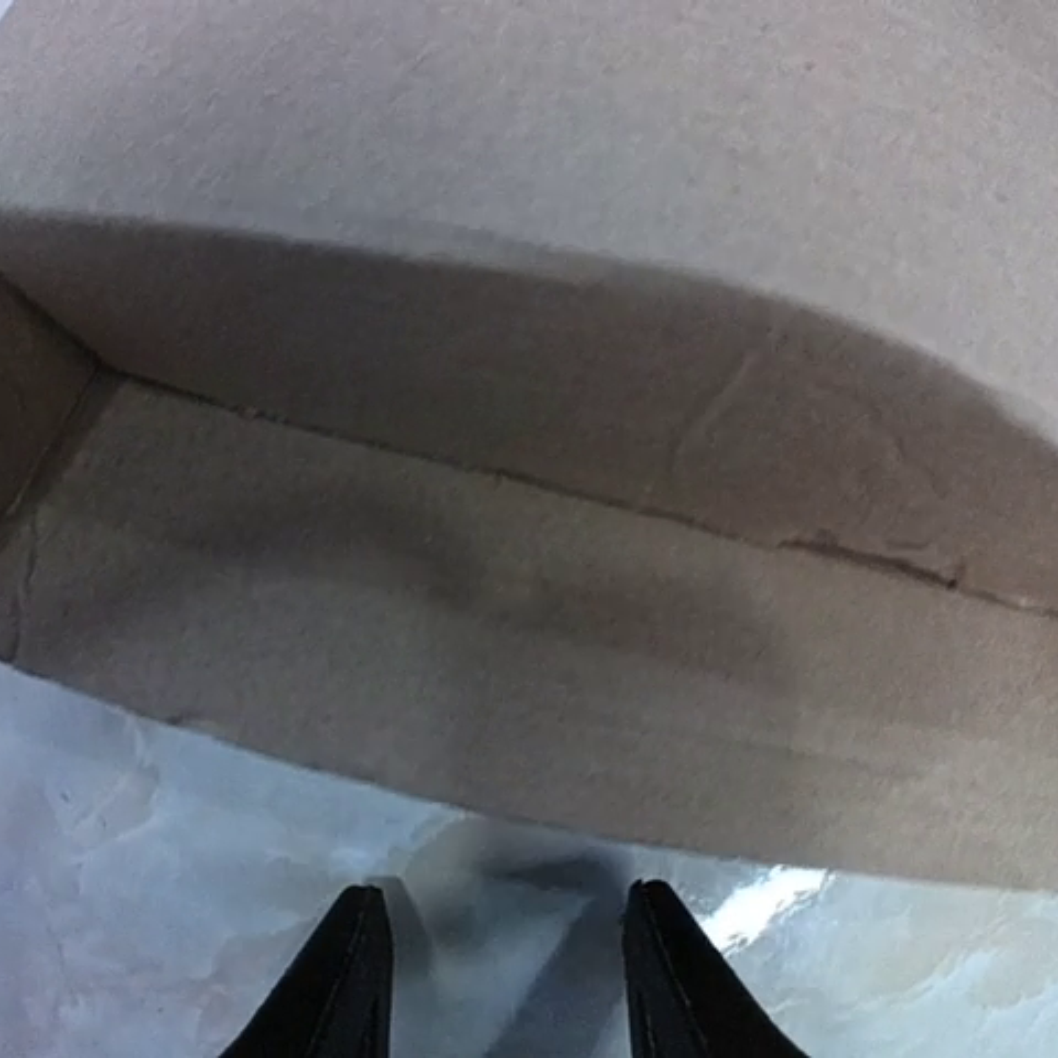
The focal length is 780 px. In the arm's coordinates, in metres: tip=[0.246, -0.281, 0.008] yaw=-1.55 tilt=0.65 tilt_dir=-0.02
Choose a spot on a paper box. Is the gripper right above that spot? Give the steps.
Paper box: at (633, 468)
Where the gripper would land: (504, 909)
Gap right in the image ~ 0.015 m
Gap up in the image ~ 0.056 m
Image right, in the arm's axes = (cos(yaw), sin(yaw)) = (cos(-1.55), sin(-1.55)) = (0.021, -1.000)
Image up, in the arm's axes = (-sin(yaw), cos(yaw)) = (1.000, 0.021)
Move = gap right * image right + gap up * image up = 0.015 * (0.021, -1.000) + 0.056 * (1.000, 0.021) = (0.056, -0.014) m
Goal = tip + move = (0.246, -0.281) + (0.056, -0.014) = (0.302, -0.295) m
Length of the move = sqrt(0.056**2 + (-0.014)**2) = 0.058 m
Lined up (within 0.02 m)? 0.058 >= 0.02, so no
